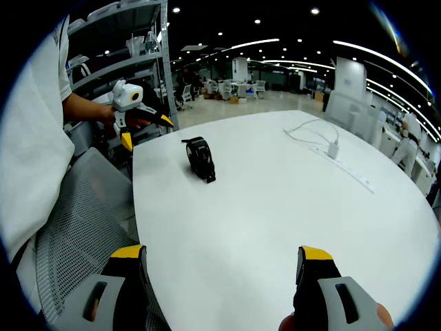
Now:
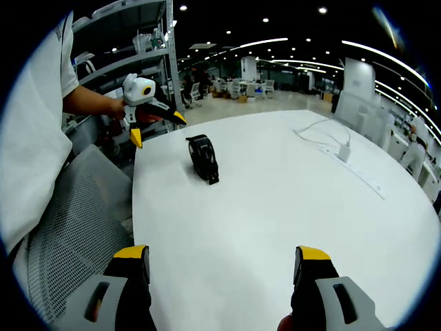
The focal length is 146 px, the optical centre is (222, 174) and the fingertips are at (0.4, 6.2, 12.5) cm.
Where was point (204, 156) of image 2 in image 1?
[201, 157]
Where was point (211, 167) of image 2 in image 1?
[208, 167]
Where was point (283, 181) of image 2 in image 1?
[276, 178]
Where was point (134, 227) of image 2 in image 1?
[137, 227]
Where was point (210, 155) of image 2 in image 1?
[207, 156]
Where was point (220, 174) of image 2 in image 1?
[216, 174]
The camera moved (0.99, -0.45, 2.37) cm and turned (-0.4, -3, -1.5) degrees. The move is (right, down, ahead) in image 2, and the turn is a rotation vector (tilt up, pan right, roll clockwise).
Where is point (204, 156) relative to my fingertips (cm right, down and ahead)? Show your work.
Same point in image 1: (201, 157)
Lens distortion: small
Corrected for the turn = (201, 157) rotated by (0.4, 3, 1.5) degrees = (209, 156)
Parallax in x = 209 - 204 = 5 px, too small to triangulate
Depth by eye ~ 30.7 cm
Right of the camera = (x - centre x) * depth / focal length = (204 - 222) * 30.7 / 146 = -3.8 cm
Down from the camera = (y - centre y) * depth / focal length = (156 - 174) * 30.7 / 146 = -3.8 cm
Offset = (right, down, depth) - fingertips = (-3.8, -3.8, 30.7) - (0.4, 6.2, 12.5) = (-4.2, -10.0, 18.2) cm
Between the fingers? no
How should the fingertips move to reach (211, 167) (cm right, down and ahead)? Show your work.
Same point in image 1: (208, 167)
Lens distortion: small
Corrected for the turn = (208, 167) rotated by (0.4, 3, 1.5) degrees = (216, 166)
Parallax in x = 216 - 211 = 5 px, too small to triangulate
Depth by eye ~ 31.5 cm
Right of the camera ~ -2.2 cm
Down from the camera ~ -1.6 cm
Offset = (right, down, depth) - fingertips = (-2.2, -1.6, 31.5) - (0.4, 6.2, 12.5) = (-2.6, -7.8, 19.0) cm
Between the fingers? no
